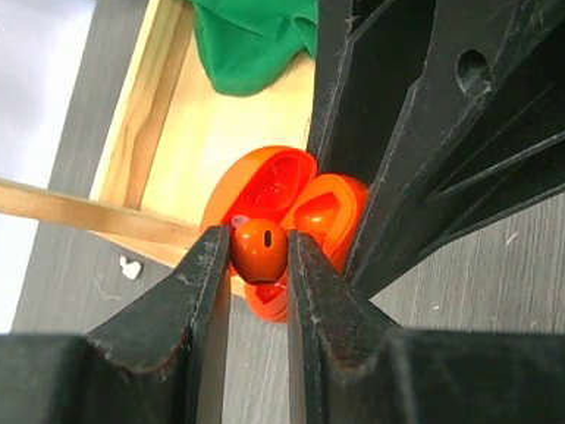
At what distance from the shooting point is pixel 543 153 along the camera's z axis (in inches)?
6.16

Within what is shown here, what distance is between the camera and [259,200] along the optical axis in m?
0.162

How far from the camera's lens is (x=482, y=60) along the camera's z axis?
0.111 m

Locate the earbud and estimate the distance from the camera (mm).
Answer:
(263, 248), 138 mm

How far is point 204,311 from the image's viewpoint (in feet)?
0.299

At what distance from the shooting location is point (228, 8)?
1.619 ft

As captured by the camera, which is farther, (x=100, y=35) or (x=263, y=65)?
(x=100, y=35)

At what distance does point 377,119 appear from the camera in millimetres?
165

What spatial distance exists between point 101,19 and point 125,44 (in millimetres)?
72

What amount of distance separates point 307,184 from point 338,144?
0.014m

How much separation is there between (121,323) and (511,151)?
10.2 centimetres

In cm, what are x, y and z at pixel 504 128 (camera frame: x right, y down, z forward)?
(5.5, -2.1, 14.3)

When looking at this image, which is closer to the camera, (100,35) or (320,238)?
(320,238)

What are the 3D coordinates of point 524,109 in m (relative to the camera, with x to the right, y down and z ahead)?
(0.060, -0.025, 0.142)

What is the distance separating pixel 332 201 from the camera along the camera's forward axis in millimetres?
161

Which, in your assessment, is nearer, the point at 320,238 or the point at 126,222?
the point at 320,238

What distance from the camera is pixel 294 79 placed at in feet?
1.487

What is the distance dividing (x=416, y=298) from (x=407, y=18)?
0.248 meters
